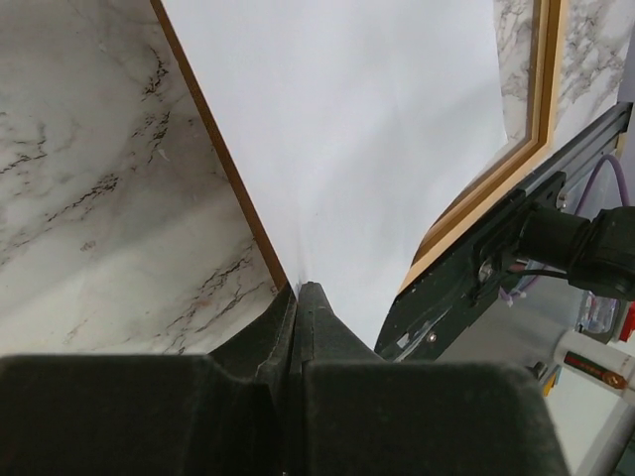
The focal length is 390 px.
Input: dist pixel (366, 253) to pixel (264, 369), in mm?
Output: 192 mm.
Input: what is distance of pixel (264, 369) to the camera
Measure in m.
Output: 0.069 m.
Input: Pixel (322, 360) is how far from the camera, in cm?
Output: 7.6 cm.
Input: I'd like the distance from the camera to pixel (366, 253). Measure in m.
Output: 0.256 m.
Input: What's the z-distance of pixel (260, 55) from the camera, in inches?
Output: 6.8 in.
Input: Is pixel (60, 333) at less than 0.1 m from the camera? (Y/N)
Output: N.
